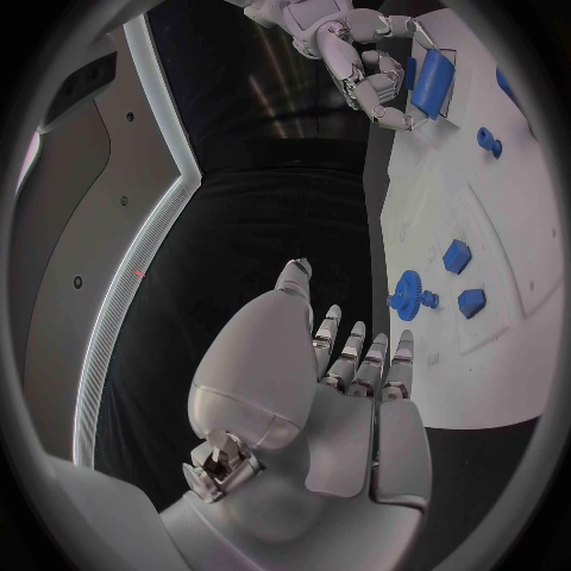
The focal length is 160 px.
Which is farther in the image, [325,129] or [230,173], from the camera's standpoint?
[230,173]

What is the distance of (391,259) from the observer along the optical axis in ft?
0.843

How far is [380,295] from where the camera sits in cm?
31.5

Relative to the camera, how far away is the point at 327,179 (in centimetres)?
99.7

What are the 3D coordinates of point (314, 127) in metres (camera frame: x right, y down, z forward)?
(0.194, -0.859, 0.881)

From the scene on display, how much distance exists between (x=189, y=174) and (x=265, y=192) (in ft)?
3.123

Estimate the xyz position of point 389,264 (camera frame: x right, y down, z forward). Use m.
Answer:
(0.196, -0.032, 0.265)

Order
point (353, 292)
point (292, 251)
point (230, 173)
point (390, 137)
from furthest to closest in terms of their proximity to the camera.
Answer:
point (230, 173) > point (292, 251) > point (353, 292) > point (390, 137)

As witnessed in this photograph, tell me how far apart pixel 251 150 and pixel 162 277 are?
1105 mm

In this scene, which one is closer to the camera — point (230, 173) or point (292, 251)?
point (292, 251)

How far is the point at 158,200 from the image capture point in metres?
1.127

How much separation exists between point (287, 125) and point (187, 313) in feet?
3.951

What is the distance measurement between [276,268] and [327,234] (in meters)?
0.305

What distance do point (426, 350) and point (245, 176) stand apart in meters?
1.467

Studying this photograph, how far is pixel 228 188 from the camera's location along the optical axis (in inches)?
48.62

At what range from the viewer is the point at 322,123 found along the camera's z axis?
83.8 centimetres

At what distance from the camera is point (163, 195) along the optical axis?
1.158 meters

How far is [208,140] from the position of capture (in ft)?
3.822

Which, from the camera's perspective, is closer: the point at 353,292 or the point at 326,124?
the point at 353,292

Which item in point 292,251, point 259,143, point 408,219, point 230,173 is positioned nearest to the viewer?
point 408,219

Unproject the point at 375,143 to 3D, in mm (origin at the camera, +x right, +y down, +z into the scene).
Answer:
(278, -355, 379)

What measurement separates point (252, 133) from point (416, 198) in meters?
1.308

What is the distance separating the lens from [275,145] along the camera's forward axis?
1073mm
